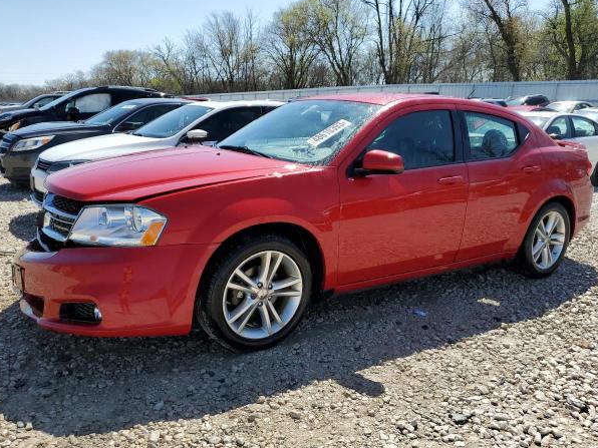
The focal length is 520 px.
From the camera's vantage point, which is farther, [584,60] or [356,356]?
[584,60]

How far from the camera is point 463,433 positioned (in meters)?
2.62

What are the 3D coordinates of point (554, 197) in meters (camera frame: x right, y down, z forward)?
(2.35, -0.24, 4.81)

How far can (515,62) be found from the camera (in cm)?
4146

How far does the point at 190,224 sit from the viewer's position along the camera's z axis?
290cm

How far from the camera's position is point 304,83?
2271 inches

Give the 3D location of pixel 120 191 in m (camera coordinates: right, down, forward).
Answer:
(-1.02, -0.18, 2.96)

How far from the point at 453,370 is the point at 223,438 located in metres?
1.51

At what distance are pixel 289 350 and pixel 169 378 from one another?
79 cm

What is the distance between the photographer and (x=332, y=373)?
313 cm

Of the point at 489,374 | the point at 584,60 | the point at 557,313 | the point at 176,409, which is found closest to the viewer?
the point at 176,409

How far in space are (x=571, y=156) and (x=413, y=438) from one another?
3.50m

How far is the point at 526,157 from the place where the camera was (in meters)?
4.52

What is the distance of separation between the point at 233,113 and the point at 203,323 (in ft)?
15.0

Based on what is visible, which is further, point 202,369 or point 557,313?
point 557,313

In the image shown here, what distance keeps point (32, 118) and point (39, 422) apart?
998 centimetres

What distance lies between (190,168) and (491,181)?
242cm

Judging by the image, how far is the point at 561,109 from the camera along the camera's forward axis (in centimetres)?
1798

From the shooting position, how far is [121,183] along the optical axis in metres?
3.06

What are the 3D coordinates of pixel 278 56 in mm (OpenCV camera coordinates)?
(-2270, -18422, 57216)

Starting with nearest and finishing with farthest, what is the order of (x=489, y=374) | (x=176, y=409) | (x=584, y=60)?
(x=176, y=409)
(x=489, y=374)
(x=584, y=60)

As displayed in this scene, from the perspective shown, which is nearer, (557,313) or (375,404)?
(375,404)

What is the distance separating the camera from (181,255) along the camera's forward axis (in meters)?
2.89
